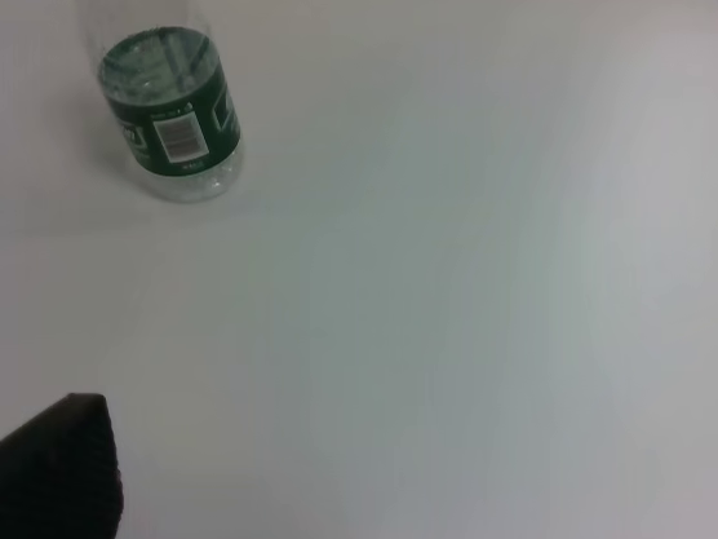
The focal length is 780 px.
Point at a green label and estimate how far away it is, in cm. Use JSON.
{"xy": [162, 76], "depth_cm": 36.8}
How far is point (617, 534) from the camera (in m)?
0.33
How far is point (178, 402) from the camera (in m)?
0.37
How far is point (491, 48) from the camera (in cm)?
51.4
